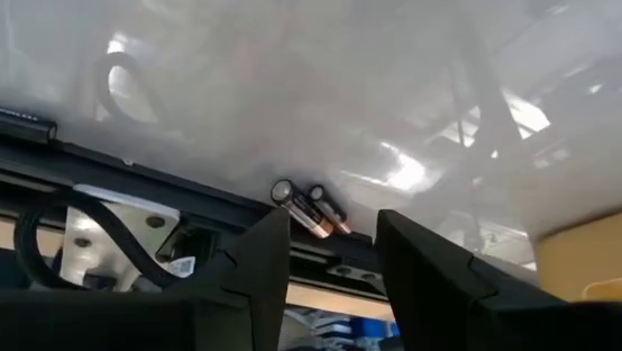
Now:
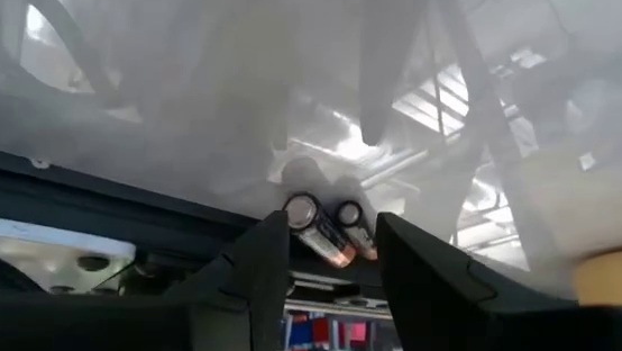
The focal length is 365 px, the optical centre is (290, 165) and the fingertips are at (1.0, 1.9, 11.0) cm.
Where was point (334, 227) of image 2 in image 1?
[307, 202]
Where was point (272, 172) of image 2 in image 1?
[269, 168]
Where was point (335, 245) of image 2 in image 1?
[311, 218]
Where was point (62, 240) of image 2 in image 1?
[138, 204]
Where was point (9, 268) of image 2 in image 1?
[112, 214]
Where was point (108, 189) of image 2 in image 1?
[165, 179]
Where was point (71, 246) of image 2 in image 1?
[143, 209]
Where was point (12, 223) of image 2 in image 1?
[114, 193]
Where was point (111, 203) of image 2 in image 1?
[167, 187]
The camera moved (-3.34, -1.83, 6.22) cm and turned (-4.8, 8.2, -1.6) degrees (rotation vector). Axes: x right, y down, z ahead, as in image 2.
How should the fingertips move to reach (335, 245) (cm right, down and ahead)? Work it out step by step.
Match in image 1: (311, 218)
Lens distortion: small
With the camera's turn undone = (311, 218) rotated by (4.8, -8.2, 1.6) degrees = (258, 187)
Disparity in x = 258 − 335 = -77 px
Pixels from centre = 258 − 290 = -32 px
Depth = (focal length × move right − pixels from centre × move ahead) / disparity = (365 × (-3.34) − (-32) × 6.22) / (-77) = (-1219.1 − (-199.04)) / (-77) = -1020.06 / (-77) = 13.2 cm
Right of the camera = (x − centre x) × depth / focal length = (335 − 290) × 13.2 / 365 = 1.6 cm
Down from the camera = (y − centre y) × depth / focal length = (245 − 165) × 13.2 / 365 = 2.9 cm
From the fingertips = (right, down, depth) − fingertips = (1.6, 2.9, 13.2) − (1.0, 1.9, 11.0) = (0.6, 1.0, 2.2) cm
If I closed now, would that point be between the fingertips? no
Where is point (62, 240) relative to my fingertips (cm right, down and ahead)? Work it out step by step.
Match in image 1: (138, 204)
Lens distortion: small
With the camera's turn undone = (138, 204) rotated by (4.8, -8.2, 1.6) degrees = (73, 170)
Disparity in y = 170 − 240 = -70 px
Pixels from centre = 170 − 165 = 5 px
Depth = (focal length × move down − pixels from centre × move ahead) / disparity = (365 × (-1.83) − 5 × 6.22) / (-70) = (-667.95 − 31.1) / (-70) = -699.05 / (-70) = 10.0 cm
Right of the camera = (x − centre x) × depth / focal length = (62 − 290) × 10.0 / 365 = -6.2 cm
Down from the camera = (y − centre y) × depth / focal length = (240 − 165) × 10.0 / 365 = 2.1 cm
From the fingertips = (right, down, depth) − fingertips = (-6.2, 2.1, 10.0) − (1.0, 1.9, 11.0) = (-7.2, 0.2, -1.0) cm
If I closed now, would that point be between the fingertips? no
